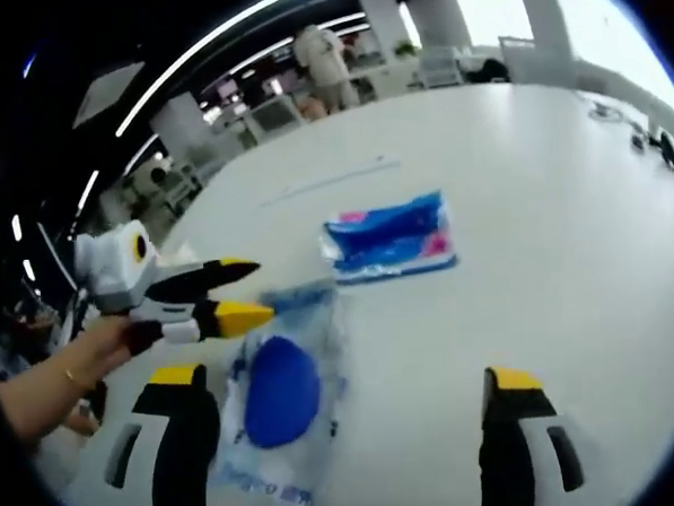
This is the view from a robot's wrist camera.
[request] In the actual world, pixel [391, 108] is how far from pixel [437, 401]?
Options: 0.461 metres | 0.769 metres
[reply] 0.769 metres
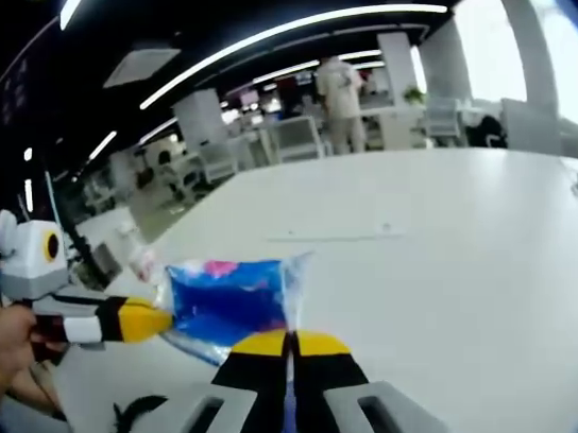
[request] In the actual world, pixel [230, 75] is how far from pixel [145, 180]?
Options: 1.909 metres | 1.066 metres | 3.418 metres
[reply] 3.418 metres
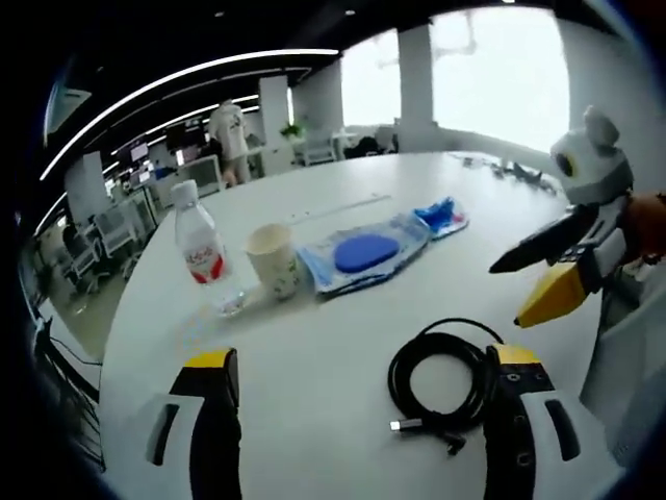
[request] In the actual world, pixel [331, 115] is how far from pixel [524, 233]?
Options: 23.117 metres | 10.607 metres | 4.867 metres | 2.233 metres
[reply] 4.867 metres
